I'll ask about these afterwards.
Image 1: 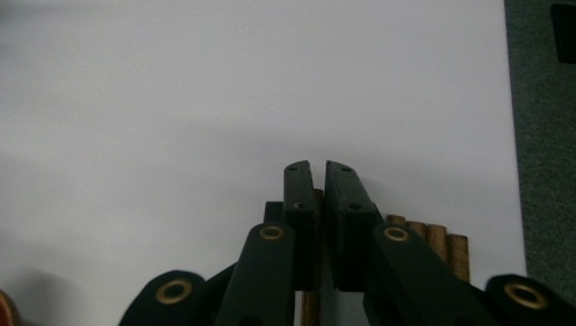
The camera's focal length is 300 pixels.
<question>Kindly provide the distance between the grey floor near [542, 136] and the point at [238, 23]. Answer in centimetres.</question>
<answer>110.5 cm</answer>
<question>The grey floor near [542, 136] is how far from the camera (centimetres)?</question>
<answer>91.1 cm</answer>
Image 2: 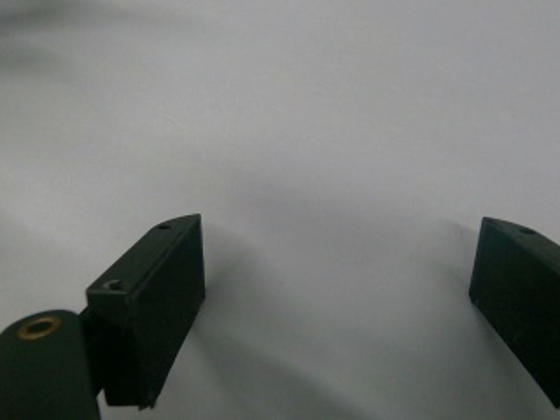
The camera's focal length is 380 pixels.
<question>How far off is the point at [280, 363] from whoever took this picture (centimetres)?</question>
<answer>9.4 cm</answer>
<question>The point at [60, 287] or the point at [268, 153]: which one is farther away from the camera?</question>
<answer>the point at [268, 153]</answer>
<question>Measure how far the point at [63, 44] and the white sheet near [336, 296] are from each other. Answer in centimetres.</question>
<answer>14.9 cm</answer>
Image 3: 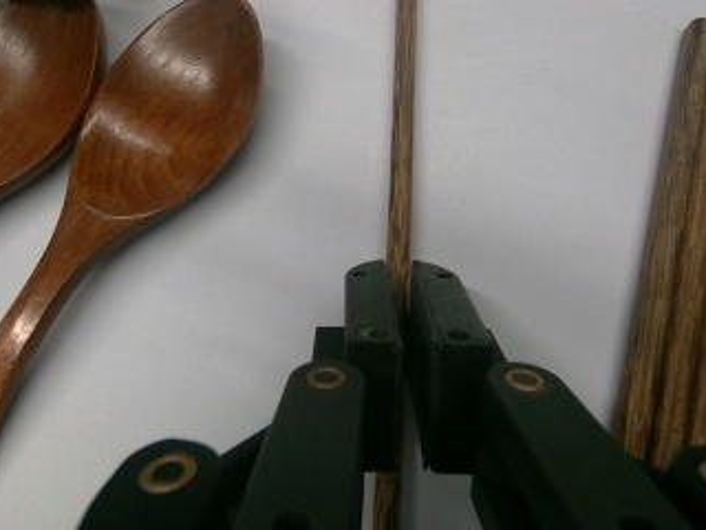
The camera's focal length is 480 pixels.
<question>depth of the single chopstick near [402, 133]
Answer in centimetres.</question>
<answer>13.0 cm</answer>
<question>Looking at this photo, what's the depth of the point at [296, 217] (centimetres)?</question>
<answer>12.4 cm</answer>
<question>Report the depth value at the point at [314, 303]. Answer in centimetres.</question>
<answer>11.6 cm</answer>
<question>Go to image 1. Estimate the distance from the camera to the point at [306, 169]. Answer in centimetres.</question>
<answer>9.5 cm</answer>
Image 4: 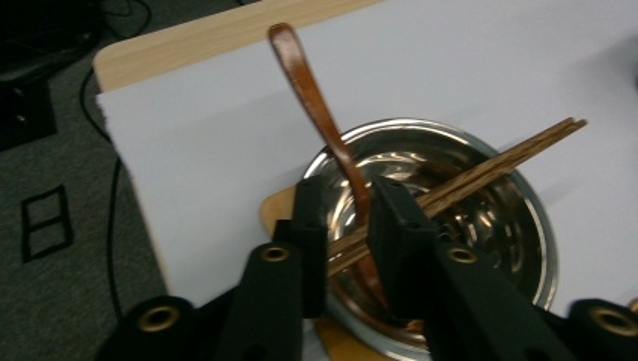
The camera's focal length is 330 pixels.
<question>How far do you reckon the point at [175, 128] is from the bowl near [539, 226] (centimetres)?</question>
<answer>25.5 cm</answer>
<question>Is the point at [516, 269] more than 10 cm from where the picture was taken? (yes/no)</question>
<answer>yes</answer>
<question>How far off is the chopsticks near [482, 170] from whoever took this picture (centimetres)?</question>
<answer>17.9 cm</answer>
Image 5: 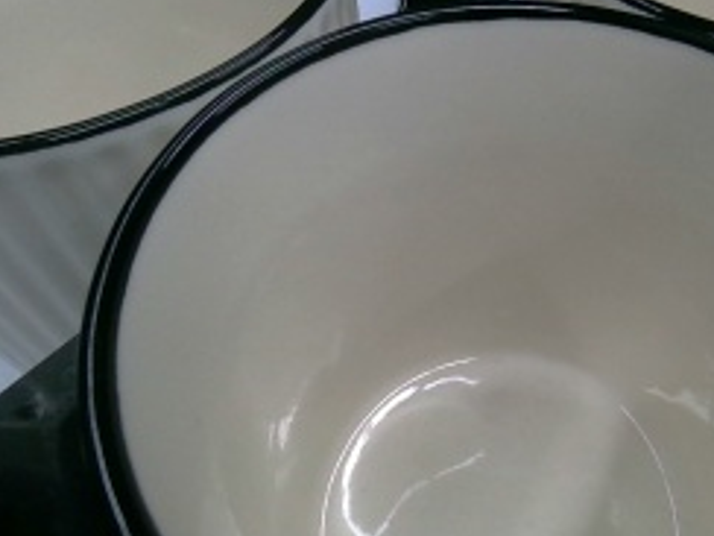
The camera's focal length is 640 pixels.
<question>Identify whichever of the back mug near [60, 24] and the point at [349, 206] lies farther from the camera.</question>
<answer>the back mug near [60, 24]</answer>
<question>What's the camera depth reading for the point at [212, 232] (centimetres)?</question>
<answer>8.0 cm</answer>
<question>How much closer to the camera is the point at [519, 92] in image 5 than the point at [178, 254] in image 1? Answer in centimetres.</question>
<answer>2.0 cm</answer>
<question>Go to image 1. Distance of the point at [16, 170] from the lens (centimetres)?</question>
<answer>13.4 cm</answer>
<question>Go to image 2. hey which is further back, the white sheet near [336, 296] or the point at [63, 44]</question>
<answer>the point at [63, 44]</answer>
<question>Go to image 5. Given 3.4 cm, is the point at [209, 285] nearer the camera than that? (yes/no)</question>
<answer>no</answer>
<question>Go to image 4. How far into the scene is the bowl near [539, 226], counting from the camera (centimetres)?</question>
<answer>17.2 cm</answer>
